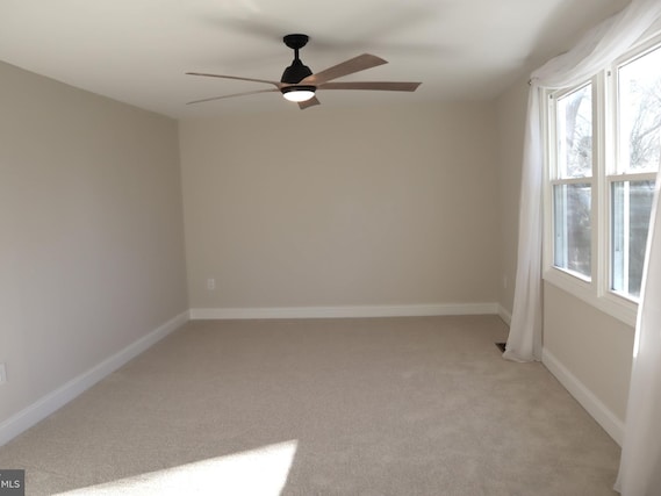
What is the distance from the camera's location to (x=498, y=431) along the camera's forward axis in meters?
2.85

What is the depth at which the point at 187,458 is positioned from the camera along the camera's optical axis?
267 cm

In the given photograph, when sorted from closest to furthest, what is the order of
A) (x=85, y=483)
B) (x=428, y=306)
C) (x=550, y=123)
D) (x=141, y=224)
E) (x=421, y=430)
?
(x=85, y=483)
(x=421, y=430)
(x=550, y=123)
(x=141, y=224)
(x=428, y=306)

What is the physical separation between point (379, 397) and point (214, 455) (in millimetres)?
1172

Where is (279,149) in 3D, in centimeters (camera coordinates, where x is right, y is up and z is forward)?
(-55, 107, 547)

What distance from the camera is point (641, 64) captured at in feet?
8.35

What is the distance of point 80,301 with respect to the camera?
3.69 m

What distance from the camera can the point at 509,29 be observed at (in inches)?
113

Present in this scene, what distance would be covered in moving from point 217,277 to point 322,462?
135 inches

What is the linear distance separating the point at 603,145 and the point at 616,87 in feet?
1.01

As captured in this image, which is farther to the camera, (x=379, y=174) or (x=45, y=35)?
(x=379, y=174)

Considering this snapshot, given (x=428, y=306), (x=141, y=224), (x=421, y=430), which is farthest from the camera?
(x=428, y=306)

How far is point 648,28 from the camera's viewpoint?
7.57 ft

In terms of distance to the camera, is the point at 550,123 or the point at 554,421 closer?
the point at 554,421

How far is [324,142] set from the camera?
543 cm

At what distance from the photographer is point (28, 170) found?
10.4 ft

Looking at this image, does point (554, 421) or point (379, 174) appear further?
point (379, 174)

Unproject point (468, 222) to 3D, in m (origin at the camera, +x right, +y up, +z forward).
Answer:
(1.46, 0.27, 5.42)

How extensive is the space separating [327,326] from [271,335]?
0.59 m

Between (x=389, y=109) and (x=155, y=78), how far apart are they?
257cm

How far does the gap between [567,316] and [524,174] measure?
1.08m

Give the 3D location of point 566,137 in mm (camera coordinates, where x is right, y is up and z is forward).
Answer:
(1648, 772, 3604)

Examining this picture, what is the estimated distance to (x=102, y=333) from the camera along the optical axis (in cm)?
397
